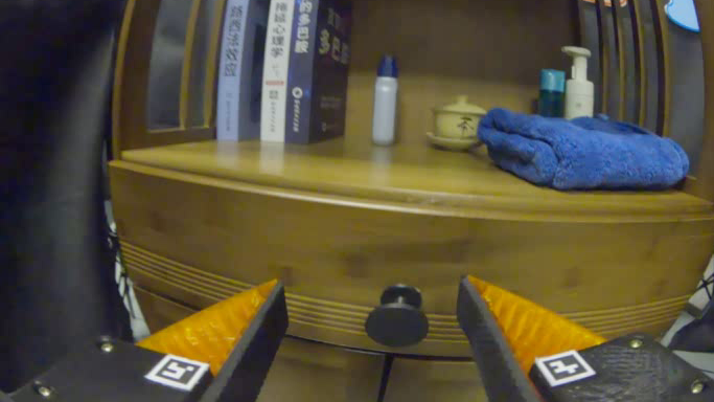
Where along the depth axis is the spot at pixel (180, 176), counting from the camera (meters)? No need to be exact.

0.24 m

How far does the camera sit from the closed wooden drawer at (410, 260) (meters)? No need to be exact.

0.22 m

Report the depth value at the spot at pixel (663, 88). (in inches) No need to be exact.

9 in

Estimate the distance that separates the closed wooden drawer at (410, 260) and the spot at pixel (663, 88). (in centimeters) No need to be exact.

34 cm

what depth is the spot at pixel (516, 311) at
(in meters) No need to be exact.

0.12 m

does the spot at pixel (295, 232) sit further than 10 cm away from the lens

Yes

